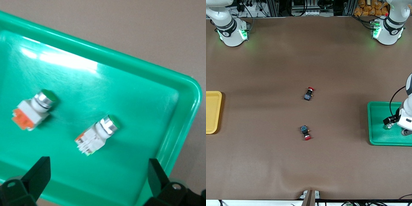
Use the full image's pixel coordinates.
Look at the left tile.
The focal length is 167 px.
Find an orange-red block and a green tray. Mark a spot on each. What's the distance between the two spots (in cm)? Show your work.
Orange-red block: at (33, 110), depth ≈ 23.9 cm
Green tray: at (151, 99), depth ≈ 25.6 cm
Difference in the image plane ≈ 17.6 cm
Depth difference = 25.6 - 23.9 = 1.7 cm
Distance = √(difference in the image plane² + depth difference²) = √(17.6² + 1.7²) = 17.7 cm
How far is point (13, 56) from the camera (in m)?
0.260
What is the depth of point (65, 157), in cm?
27.9
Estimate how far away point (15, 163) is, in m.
0.286
